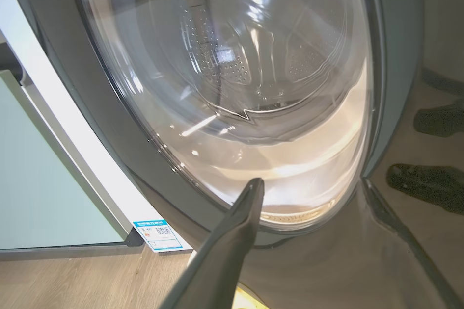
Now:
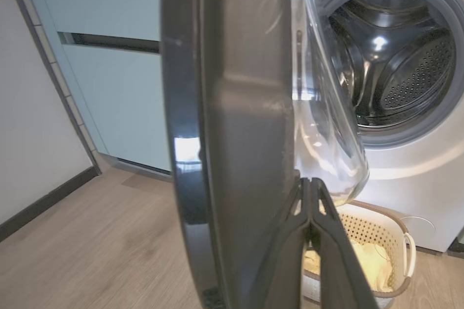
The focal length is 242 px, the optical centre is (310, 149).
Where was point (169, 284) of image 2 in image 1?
out of view
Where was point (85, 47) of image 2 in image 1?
out of view
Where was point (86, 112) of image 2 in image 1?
out of view
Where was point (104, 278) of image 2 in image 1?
out of view
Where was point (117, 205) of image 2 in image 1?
out of view
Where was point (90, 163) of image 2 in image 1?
out of view
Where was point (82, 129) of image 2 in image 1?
out of view
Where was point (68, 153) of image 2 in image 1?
out of view
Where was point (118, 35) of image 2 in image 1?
out of view
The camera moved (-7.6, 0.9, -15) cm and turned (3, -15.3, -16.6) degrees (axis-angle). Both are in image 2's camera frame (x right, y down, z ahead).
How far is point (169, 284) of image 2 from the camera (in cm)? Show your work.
In image 1: out of view, so can't triangulate
Depth by eye ≈ 59.0 cm
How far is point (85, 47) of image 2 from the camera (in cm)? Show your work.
In image 1: out of view, so can't triangulate
Depth by eye ≈ 62.5 cm
